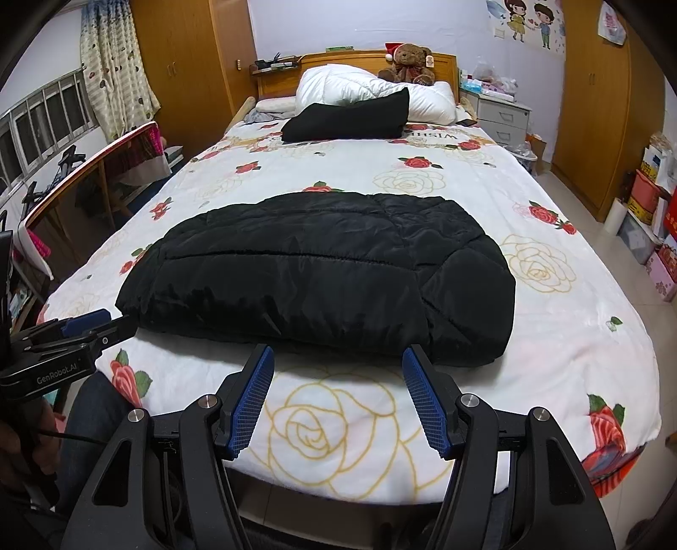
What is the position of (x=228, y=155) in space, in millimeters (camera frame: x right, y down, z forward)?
(-490, -576, 1000)

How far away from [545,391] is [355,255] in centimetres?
23.9

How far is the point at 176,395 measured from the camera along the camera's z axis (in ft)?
0.755

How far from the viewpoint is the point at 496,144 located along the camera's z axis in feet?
2.799

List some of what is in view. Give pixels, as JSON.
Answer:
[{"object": "bedspread", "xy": [571, 296]}]

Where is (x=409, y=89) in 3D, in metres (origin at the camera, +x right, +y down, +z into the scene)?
(0.369, -0.980, 1.007)

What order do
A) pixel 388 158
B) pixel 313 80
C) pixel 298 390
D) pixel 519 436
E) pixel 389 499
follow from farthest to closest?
pixel 313 80 → pixel 388 158 → pixel 298 390 → pixel 389 499 → pixel 519 436

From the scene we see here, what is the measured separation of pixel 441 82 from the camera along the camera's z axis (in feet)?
3.678

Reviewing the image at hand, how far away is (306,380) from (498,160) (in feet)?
3.108

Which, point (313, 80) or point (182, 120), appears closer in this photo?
point (313, 80)

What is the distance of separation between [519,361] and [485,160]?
2.599 ft

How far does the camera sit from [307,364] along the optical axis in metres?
0.245

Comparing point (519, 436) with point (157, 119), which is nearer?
point (519, 436)

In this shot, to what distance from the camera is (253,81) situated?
142.4cm

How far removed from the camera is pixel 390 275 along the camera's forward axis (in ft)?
0.708

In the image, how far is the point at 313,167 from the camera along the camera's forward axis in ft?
2.452

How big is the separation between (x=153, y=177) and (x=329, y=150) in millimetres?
965

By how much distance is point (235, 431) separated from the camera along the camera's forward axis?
6.6 cm
